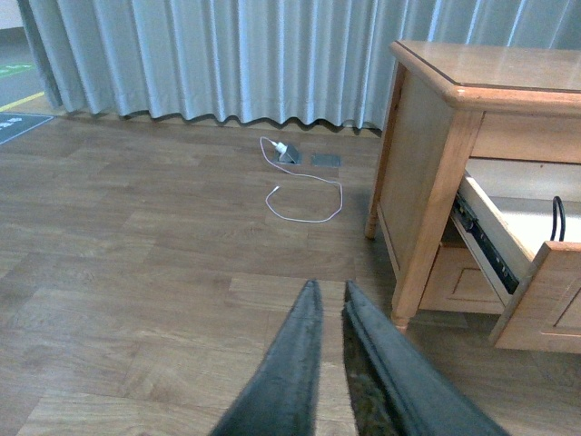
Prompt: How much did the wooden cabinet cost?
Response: Can't tell from the photo.

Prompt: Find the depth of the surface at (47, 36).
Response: 1.58 metres

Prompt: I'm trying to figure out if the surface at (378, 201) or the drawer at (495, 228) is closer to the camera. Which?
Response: The drawer at (495, 228)

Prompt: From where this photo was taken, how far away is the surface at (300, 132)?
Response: 1.73 metres

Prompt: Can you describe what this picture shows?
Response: A wooden cabinet with an open drawer stands on a wood-look floor, with a pale curtain and a loose cord behind it and part of a dark gripper at the bottom edge.

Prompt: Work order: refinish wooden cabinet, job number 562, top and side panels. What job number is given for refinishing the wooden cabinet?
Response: The job number is 562.

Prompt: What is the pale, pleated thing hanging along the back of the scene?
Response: It is a curtain.

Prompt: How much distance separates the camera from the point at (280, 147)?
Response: 1.47 metres

